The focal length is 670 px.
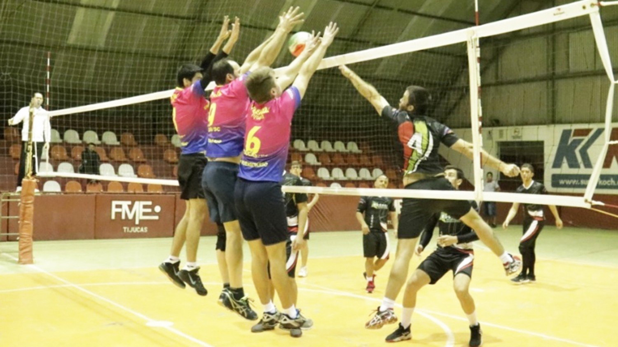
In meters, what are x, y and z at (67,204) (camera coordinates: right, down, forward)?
(-5.14, 0.66, 14.22)

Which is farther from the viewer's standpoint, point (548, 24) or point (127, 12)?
point (548, 24)

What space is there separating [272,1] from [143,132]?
16.9ft

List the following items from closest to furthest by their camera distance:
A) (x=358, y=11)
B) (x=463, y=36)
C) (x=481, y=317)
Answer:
(x=463, y=36) < (x=481, y=317) < (x=358, y=11)

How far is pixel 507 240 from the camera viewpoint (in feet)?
53.5

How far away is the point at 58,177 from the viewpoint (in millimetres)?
16203

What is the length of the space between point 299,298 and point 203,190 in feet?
9.46

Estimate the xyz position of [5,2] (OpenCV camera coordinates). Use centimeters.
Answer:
(-690, -388, 1518)

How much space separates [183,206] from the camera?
51.0 ft

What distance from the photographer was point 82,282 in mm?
9117

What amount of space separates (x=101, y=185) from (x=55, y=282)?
7467 mm

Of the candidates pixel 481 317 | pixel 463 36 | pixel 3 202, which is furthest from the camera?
pixel 3 202

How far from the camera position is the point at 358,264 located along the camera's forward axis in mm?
11680

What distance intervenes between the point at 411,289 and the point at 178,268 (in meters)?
2.24

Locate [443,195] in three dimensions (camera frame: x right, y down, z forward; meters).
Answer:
(1.04, 0.17, 5.16)

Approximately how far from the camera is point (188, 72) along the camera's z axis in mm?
6199

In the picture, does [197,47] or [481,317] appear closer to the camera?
[481,317]

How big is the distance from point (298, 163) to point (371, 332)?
3.16 meters

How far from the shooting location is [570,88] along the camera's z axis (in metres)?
20.8

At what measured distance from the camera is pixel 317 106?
70.0ft

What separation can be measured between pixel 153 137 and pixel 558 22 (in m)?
12.6

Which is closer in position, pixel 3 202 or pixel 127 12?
pixel 3 202

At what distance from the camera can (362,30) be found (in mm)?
20281
